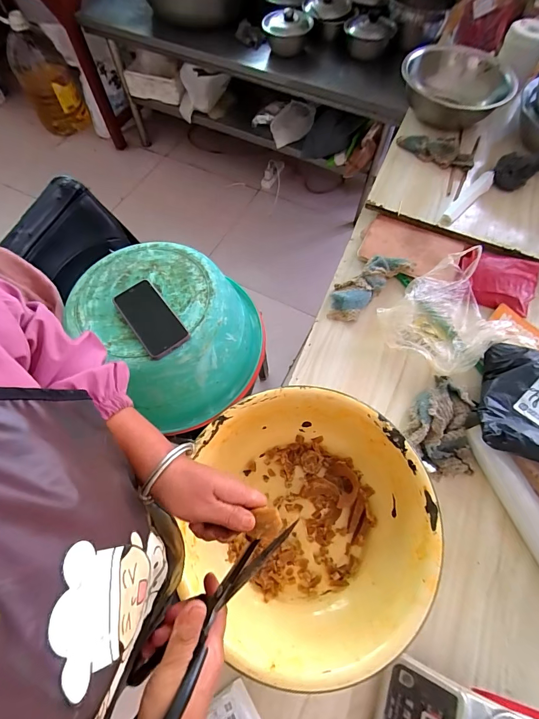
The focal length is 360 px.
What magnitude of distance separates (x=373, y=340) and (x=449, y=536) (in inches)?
13.93

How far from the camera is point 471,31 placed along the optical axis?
1.05 meters

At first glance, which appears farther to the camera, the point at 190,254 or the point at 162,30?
the point at 162,30

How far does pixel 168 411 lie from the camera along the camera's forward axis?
2.285ft

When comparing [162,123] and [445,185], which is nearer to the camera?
[445,185]

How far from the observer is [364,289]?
72.5 centimetres

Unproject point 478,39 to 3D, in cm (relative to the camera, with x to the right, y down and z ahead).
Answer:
(63.1, -96.5, 107.5)

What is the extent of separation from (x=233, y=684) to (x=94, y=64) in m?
2.40

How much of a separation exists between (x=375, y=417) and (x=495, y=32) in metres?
1.30

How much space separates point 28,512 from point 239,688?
449 mm

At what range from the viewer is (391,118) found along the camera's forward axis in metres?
1.30

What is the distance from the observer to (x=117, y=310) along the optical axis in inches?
26.41

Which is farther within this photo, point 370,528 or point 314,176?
point 314,176

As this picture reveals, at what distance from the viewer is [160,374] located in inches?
24.73

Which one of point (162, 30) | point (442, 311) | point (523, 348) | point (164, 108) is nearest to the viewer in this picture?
point (523, 348)

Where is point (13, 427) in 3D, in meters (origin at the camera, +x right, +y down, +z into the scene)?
(-0.151, 0.040, 0.209)

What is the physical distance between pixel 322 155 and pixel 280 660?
1684 mm

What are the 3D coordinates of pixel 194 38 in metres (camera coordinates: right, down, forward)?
(-0.308, -1.320, 1.467)

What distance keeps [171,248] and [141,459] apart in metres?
0.52

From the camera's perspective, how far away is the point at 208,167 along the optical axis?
6.416ft

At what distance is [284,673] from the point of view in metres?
0.40

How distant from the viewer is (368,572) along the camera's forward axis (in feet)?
1.72

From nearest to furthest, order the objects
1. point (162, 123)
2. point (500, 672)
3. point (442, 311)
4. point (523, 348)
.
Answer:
point (500, 672), point (523, 348), point (442, 311), point (162, 123)
